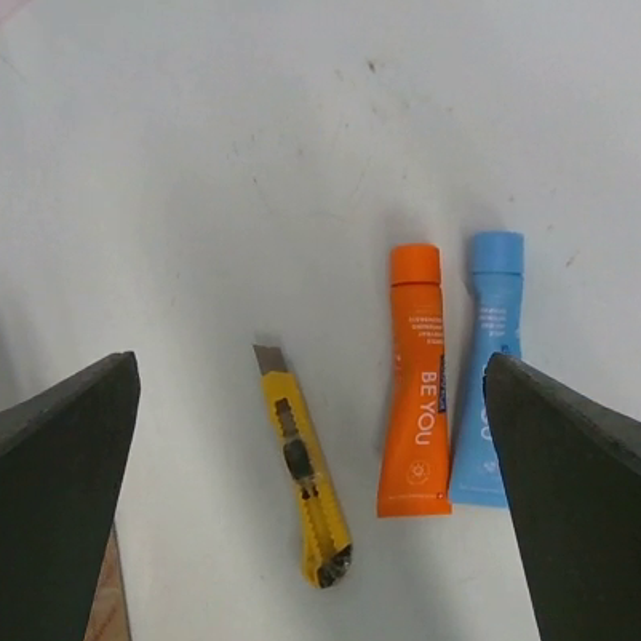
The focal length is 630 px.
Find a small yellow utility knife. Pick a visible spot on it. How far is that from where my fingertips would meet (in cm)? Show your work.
Where the fingertips would meet: pixel (314, 355), depth ≈ 14.9 cm
Small yellow utility knife: pixel (325, 529), depth ≈ 35.7 cm
Forward = object depth - fingertip depth = 35.7 - 14.9 = 20.8 cm
Right of the fingertips ≈ 0.4 cm
Down from the fingertips ≈ 12.3 cm
Distance = sqrt(forward^2 + right^2 + down^2) = sqrt(20.8^2 + 0.4^2 + 12.3^2) = 24.2 cm
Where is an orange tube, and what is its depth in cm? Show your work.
Location: (416, 454)
Opposite edges: (414, 245), (414, 515)
Span in pixels = 515 - 245 = 270 px
Real span ≈ 14.7 cm
Depth = focal length * real span / span in pixels = 630 * 14.7 / 270 = 34.3 cm
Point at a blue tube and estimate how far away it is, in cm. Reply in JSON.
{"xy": [497, 253], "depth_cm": 33.7}
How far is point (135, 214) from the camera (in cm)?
46.1
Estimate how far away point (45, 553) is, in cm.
10.1
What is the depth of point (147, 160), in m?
0.467
